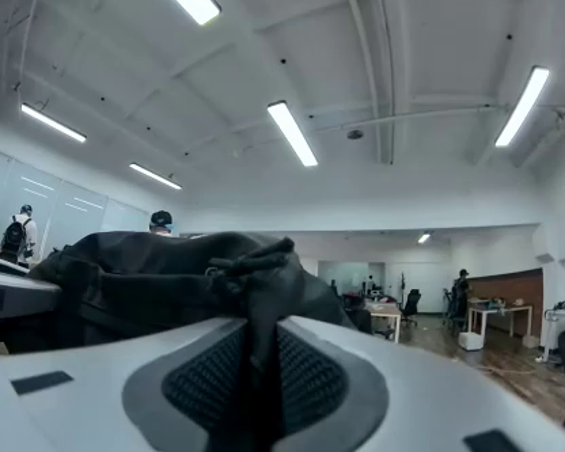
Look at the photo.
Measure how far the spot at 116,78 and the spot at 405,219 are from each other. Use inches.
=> 213.1 inches
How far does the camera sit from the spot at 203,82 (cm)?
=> 250.5 centimetres
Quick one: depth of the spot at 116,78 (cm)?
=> 220.1 centimetres
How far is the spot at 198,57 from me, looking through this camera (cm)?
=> 205.2 centimetres
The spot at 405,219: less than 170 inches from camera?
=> Yep
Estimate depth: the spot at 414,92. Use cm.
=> 216.9 centimetres
